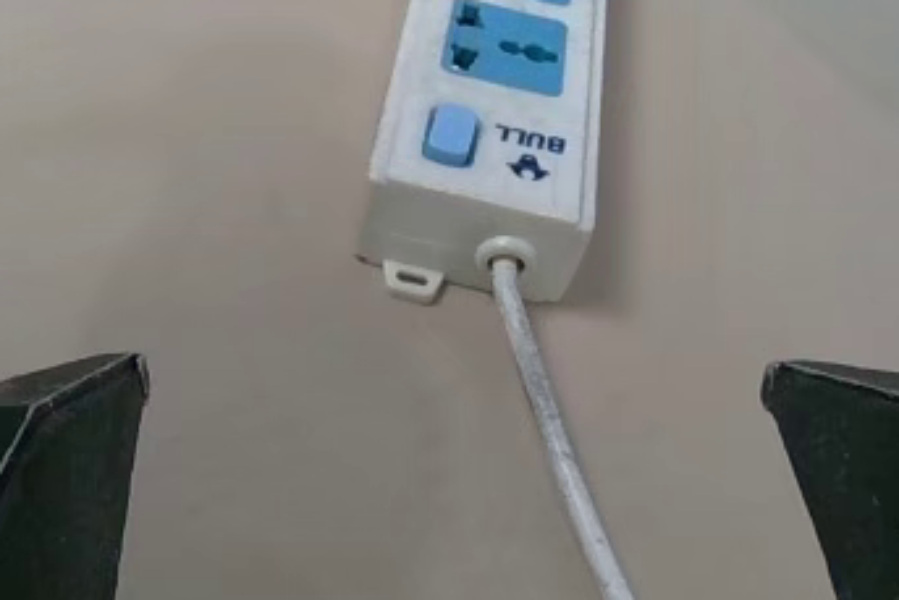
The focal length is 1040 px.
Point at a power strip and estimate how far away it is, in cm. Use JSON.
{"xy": [486, 148], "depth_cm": 25.9}
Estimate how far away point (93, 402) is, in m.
0.088
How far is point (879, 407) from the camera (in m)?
0.084
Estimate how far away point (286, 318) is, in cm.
26.3
